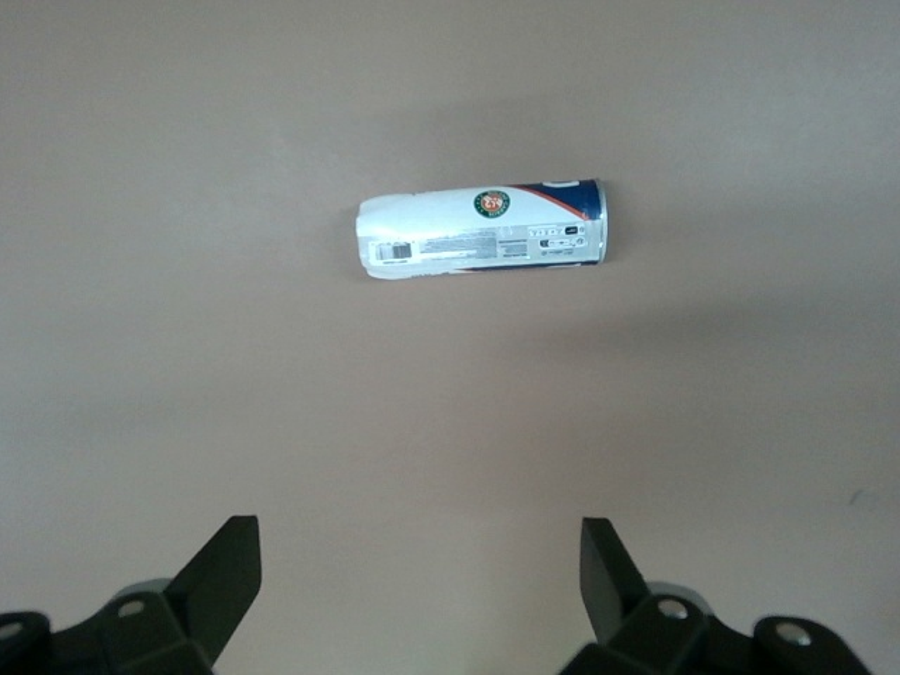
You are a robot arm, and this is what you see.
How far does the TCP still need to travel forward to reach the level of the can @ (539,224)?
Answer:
That'd be 0.299 meters.
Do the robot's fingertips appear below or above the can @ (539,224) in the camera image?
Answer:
In the camera image, the robot's fingertips are below the can @ (539,224).
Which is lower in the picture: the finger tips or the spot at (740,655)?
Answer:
The spot at (740,655) is lower in the picture.
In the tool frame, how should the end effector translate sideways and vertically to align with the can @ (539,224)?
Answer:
Move the gripper 0.080 meters to the right and 0.135 meters up.
